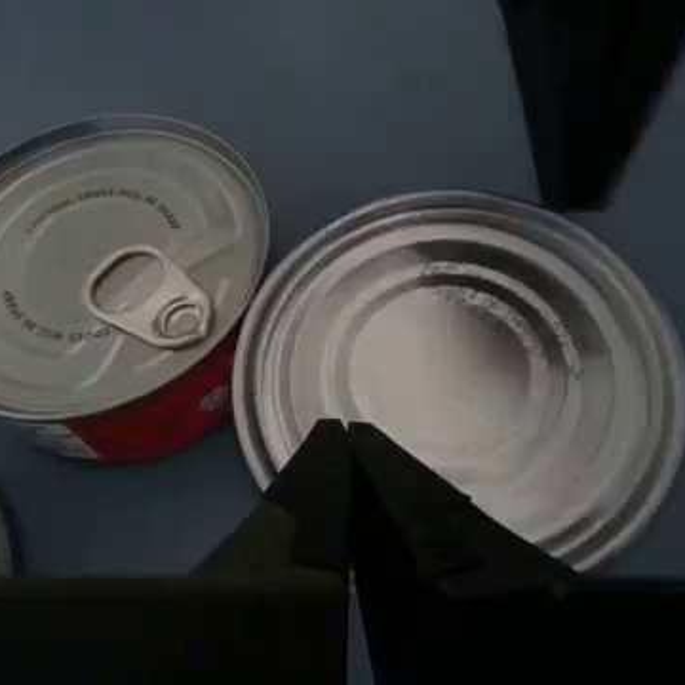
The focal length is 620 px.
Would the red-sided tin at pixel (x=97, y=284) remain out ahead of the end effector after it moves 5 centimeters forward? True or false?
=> false
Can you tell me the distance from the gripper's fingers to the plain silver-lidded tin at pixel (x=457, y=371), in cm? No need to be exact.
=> 2
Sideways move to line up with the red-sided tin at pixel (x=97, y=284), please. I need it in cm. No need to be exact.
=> 5 left
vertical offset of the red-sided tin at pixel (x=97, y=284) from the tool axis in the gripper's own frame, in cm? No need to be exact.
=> 2 up
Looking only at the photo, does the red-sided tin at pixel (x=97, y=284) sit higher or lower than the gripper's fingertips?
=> higher
